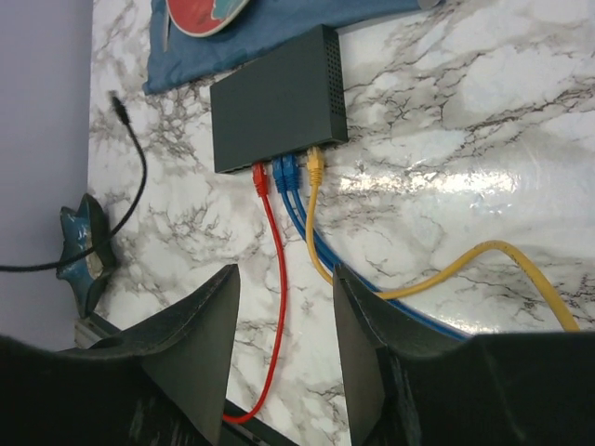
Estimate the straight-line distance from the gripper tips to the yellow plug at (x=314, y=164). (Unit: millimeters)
187mm
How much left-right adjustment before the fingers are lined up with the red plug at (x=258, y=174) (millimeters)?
left by 34mm
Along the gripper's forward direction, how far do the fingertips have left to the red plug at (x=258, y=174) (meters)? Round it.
0.20m
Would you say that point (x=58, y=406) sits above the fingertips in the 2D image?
no
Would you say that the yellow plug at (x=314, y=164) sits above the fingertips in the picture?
yes
